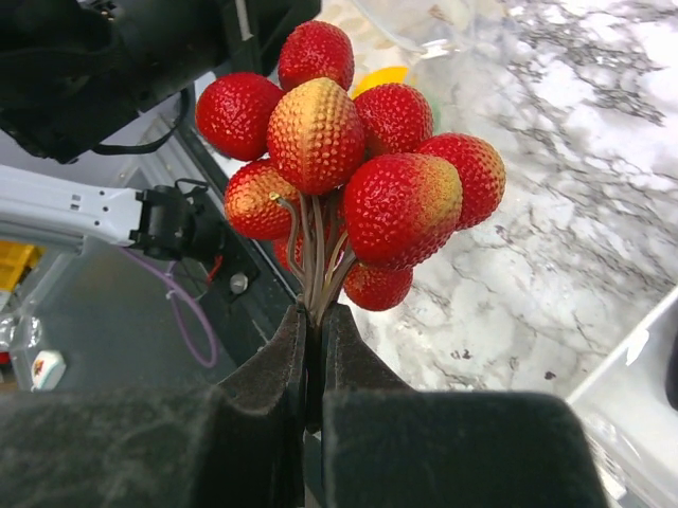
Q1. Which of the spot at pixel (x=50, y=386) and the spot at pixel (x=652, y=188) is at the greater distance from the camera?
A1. spot at pixel (x=50, y=386)

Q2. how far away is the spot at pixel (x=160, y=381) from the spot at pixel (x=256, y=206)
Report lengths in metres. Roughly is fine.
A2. 0.58

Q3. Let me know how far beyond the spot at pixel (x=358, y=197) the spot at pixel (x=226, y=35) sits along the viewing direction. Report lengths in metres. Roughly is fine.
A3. 0.10

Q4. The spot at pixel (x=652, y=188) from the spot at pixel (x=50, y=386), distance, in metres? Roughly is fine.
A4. 0.94

